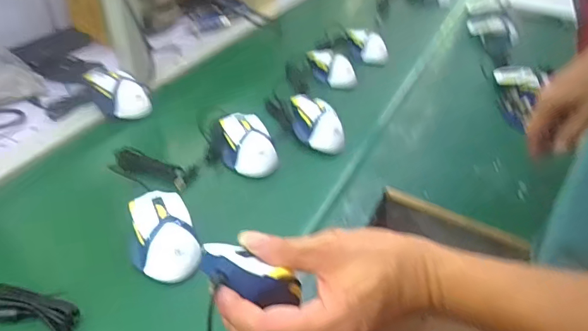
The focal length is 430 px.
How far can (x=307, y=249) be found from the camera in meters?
0.295

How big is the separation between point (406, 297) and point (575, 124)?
16.51 inches

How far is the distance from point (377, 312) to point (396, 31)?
143.7 cm

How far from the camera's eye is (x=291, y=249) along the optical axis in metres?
0.297

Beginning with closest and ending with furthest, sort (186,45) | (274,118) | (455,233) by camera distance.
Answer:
(455,233), (274,118), (186,45)

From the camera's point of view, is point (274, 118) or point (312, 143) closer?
point (312, 143)

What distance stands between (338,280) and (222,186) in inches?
16.19

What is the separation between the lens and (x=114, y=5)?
28.57 inches

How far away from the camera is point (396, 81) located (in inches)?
38.00

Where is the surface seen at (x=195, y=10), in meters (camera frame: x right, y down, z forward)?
(-0.267, -0.422, 1.160)

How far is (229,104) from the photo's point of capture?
30.38 inches

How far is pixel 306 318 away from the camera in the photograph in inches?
10.18

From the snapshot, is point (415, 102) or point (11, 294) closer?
point (11, 294)

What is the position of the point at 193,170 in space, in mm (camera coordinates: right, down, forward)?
(-152, 7, 642)

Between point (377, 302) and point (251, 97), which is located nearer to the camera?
point (377, 302)

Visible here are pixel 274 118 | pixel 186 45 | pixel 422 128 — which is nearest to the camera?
pixel 274 118

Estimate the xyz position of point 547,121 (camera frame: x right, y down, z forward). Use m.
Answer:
(0.348, -0.060, 0.586)

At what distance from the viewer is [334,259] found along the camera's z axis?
0.932 feet

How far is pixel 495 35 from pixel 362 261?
1.107 meters

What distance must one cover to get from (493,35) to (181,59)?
0.835 metres

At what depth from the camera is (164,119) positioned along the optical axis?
75.0 centimetres

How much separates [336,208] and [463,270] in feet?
1.045

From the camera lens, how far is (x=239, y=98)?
0.785m
